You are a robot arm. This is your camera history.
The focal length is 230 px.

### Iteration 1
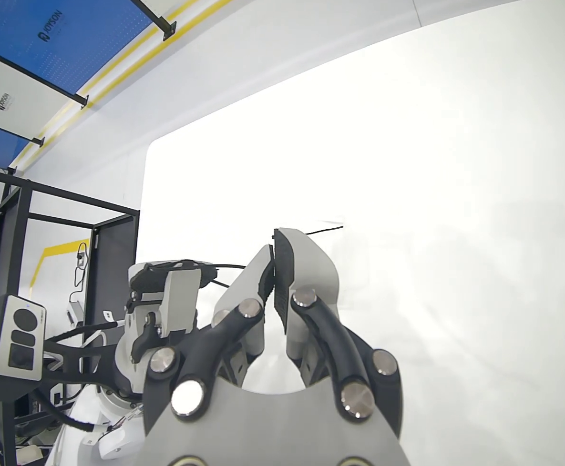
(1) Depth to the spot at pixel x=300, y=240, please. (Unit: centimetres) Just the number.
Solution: 10.4
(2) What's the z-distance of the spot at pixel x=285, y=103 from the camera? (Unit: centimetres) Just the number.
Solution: 39.6
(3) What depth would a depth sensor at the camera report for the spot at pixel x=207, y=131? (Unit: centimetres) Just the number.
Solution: 47.3
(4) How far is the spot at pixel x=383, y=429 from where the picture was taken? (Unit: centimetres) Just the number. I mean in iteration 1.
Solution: 5.2
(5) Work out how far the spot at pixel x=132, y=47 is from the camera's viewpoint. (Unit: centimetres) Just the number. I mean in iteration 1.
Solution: 202.7

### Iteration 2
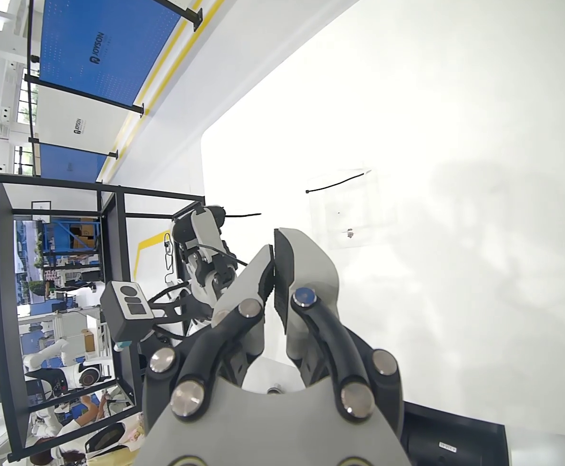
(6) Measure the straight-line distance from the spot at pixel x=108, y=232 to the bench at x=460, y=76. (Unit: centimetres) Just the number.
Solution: 124.7
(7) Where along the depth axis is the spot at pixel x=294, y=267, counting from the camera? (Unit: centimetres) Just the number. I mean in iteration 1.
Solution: 9.6

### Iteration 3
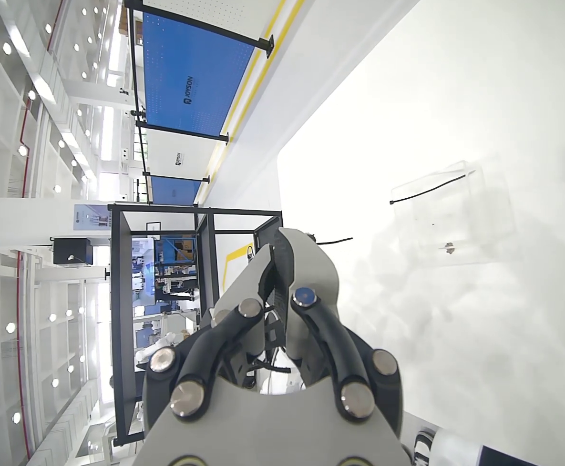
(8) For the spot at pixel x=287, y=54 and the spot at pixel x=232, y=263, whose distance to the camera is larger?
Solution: spot at pixel x=232, y=263
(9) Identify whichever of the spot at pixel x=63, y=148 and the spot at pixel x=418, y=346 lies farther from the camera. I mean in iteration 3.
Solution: spot at pixel x=63, y=148

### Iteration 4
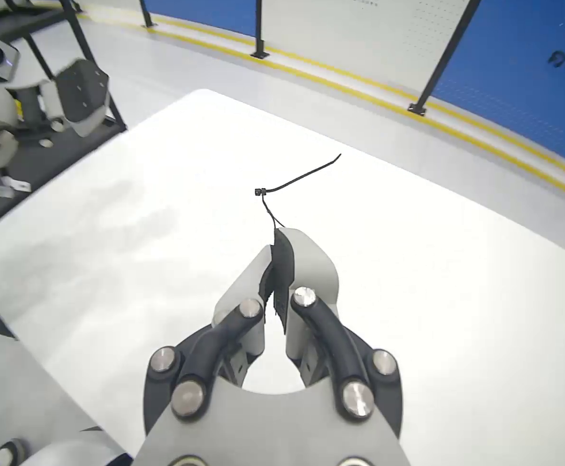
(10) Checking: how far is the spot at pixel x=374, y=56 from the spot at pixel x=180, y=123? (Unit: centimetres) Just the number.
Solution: 203.0
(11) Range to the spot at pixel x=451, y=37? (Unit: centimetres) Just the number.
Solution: 137.0
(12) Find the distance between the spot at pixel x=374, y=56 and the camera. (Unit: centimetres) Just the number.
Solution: 177.0
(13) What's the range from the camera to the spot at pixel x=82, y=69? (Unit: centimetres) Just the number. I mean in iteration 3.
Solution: 342.3

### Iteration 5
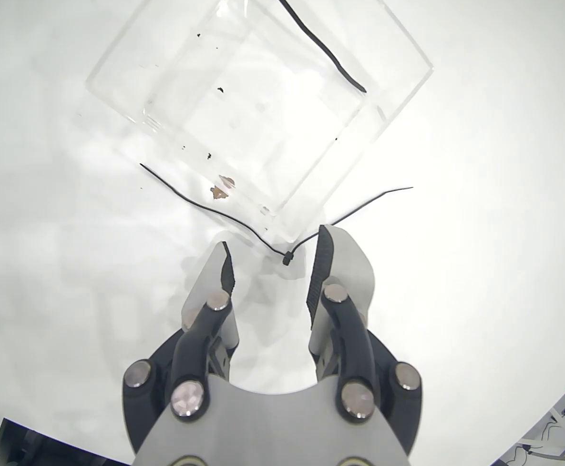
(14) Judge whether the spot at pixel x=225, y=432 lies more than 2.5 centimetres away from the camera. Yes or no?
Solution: Yes

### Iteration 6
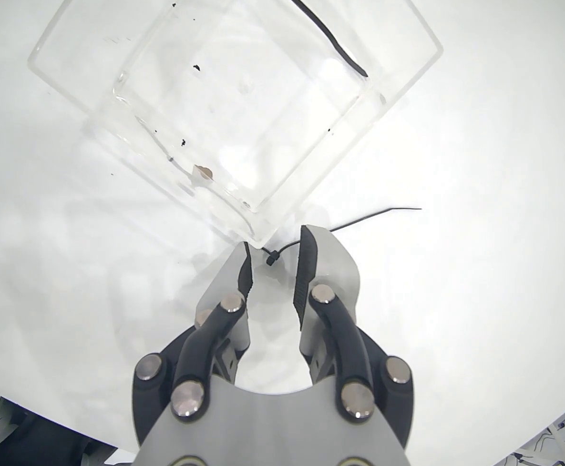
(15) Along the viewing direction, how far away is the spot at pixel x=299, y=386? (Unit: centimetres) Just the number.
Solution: 18.1
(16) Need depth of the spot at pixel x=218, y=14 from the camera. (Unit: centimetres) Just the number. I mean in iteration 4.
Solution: 206.2
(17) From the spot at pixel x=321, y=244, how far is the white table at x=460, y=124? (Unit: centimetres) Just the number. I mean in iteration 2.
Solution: 25.4
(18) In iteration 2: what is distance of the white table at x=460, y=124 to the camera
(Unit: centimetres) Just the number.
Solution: 26.0
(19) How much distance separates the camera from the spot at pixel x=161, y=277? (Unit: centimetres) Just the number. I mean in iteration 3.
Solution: 366.9
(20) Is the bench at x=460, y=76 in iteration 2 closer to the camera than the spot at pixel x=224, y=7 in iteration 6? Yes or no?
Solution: No
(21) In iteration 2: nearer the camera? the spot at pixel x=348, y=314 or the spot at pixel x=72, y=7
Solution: spot at pixel x=348, y=314
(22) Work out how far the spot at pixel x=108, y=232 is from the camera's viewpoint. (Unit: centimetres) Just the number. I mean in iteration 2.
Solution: 98.6
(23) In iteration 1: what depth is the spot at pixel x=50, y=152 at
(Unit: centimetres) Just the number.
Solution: 271.9
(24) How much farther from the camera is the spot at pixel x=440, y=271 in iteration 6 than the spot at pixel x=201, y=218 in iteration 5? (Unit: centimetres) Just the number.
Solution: 3.0
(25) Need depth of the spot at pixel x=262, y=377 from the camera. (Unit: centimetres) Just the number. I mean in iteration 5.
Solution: 17.5
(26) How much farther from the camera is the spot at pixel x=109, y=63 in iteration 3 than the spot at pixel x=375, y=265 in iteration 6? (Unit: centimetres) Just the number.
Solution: 339.5
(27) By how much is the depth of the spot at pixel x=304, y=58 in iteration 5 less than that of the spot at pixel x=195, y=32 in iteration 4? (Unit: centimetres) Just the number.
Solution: 213.7
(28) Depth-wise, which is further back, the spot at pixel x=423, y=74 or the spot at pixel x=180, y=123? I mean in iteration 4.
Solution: spot at pixel x=423, y=74
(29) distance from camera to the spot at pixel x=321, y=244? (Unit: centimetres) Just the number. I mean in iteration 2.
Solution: 39.4
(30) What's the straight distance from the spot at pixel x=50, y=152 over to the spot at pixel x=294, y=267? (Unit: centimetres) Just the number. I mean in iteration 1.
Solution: 413.5
